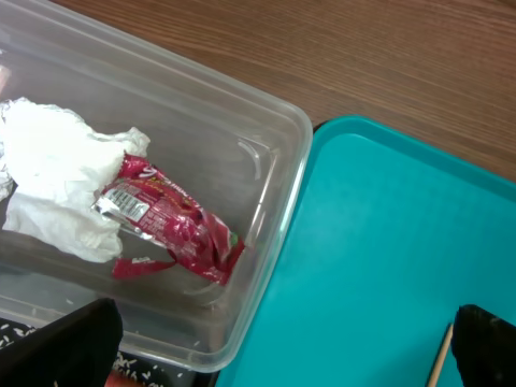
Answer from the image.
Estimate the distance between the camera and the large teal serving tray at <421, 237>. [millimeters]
357 mm
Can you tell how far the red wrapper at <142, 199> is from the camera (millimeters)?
250 mm
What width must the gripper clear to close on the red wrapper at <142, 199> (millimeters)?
41 mm
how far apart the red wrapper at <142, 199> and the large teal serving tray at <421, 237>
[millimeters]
267 mm
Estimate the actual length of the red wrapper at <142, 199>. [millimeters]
120 mm
